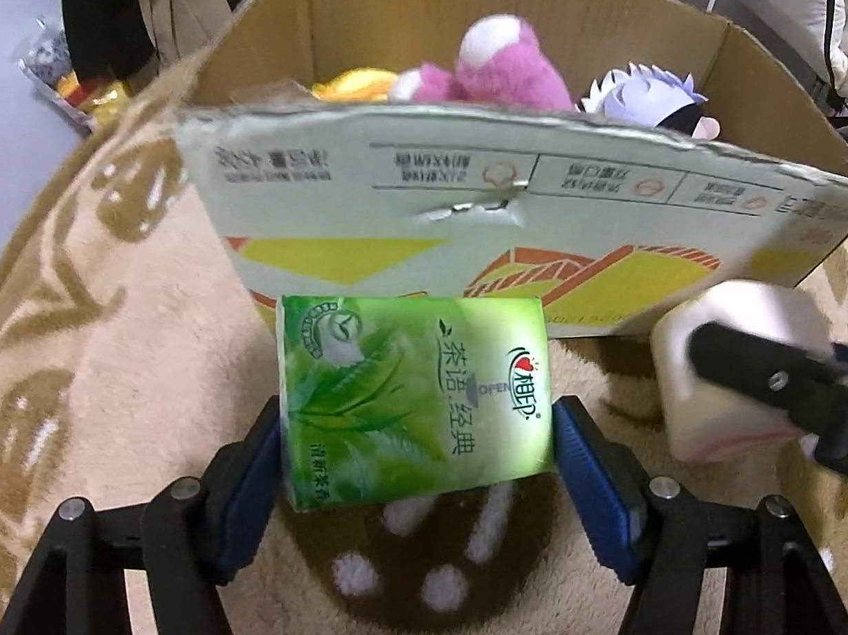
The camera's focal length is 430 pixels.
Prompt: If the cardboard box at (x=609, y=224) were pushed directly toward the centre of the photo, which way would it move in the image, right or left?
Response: left

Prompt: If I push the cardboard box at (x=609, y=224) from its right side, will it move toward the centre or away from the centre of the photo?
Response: toward the centre

